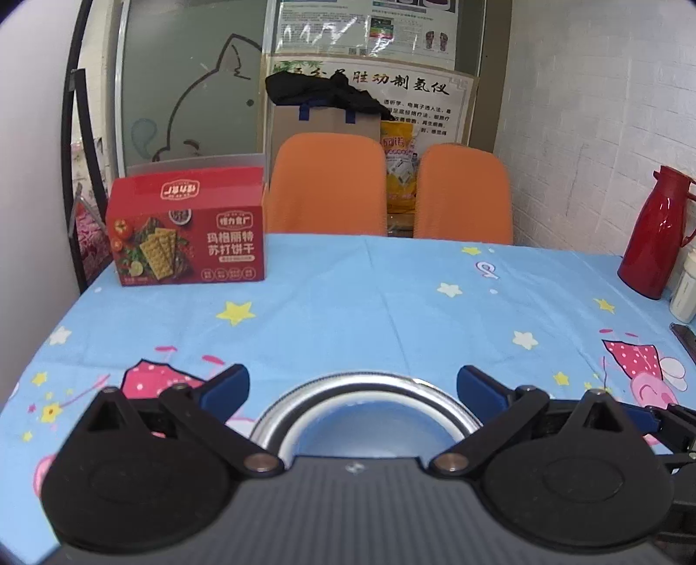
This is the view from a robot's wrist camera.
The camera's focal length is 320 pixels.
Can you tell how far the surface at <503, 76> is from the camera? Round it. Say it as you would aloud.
forty-six inches

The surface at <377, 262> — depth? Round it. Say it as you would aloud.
twenty inches

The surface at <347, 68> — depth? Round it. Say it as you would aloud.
forty-five inches

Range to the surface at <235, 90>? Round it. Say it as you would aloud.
forty-six inches

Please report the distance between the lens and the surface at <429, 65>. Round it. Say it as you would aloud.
forty-five inches

